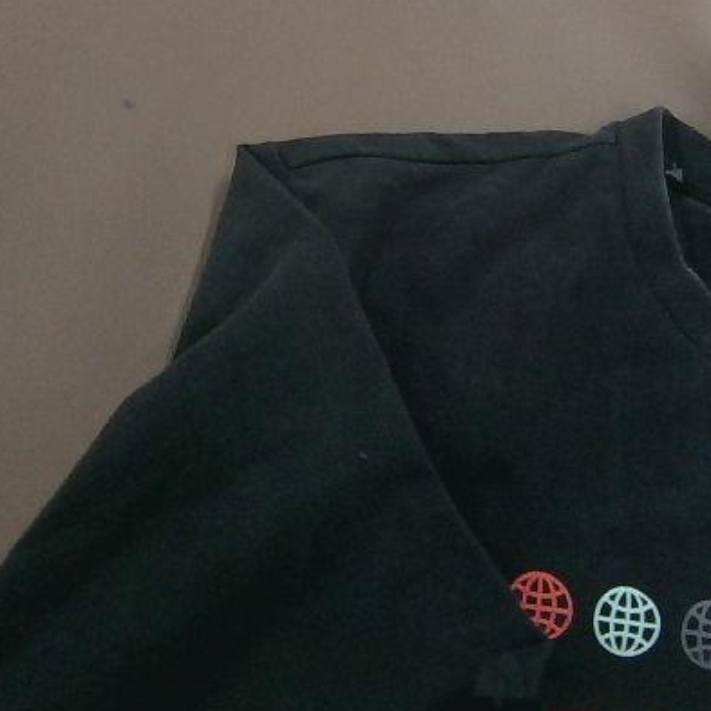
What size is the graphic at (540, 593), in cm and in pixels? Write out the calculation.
True size ≈ 1.8 cm
Edge pixels: (522, 573), (569, 626)
Size in pixels = √((569 - 522)² + (626 - 573)²) = 71 px
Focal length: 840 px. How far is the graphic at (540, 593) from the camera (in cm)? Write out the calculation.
Distance from the camera = focal length · true size / size in pixels = 840 · 1.8 / 71 = 21.3 cm
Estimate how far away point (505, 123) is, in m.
0.31
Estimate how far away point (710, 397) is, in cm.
26.2
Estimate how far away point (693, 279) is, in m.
0.28
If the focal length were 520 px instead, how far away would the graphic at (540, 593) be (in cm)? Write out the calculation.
Distance from the camera = focal length · true size / size in pixels = 520 · 1.8 / 71 = 13.2 cm
